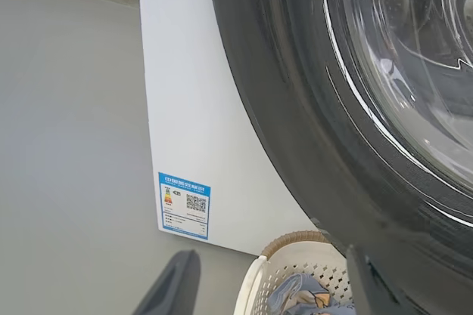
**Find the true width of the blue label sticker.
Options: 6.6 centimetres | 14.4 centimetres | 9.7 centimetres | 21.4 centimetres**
6.6 centimetres

